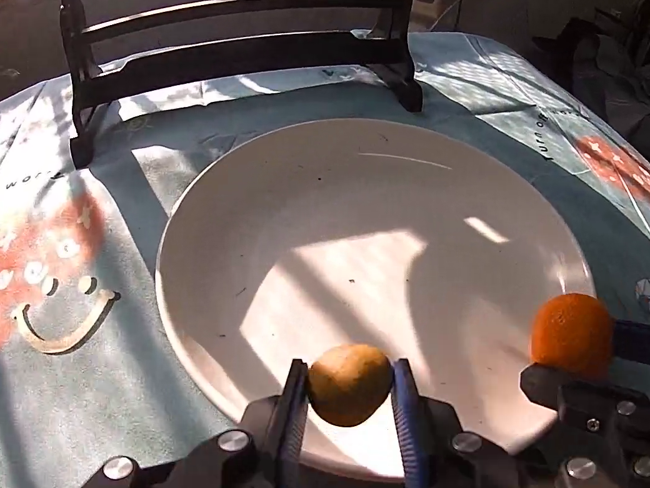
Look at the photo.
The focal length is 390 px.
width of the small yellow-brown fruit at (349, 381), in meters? 0.025 meters.
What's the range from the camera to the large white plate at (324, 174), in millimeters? 279 millimeters.
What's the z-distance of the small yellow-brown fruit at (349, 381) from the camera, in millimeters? 106 millimeters.
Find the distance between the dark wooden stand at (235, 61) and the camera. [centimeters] 34.3 centimeters.
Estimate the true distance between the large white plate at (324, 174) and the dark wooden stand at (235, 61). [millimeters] 186 millimeters.
